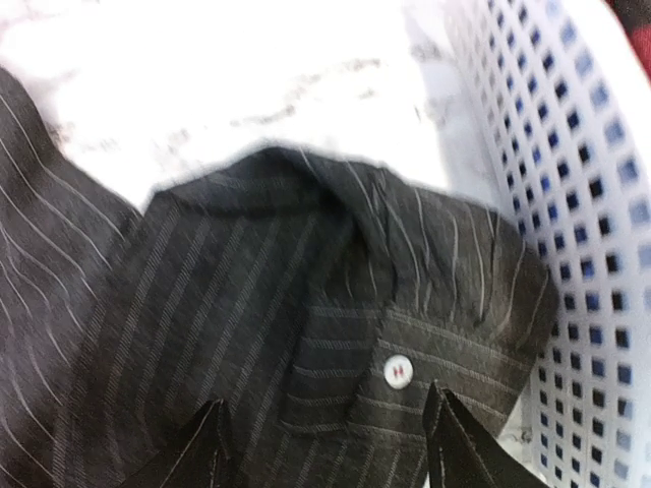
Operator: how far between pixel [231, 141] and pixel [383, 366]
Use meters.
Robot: roughly 0.111 meters
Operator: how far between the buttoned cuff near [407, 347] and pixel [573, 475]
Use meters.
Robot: roughly 0.087 meters
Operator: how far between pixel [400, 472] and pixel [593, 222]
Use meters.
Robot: roughly 0.110 meters
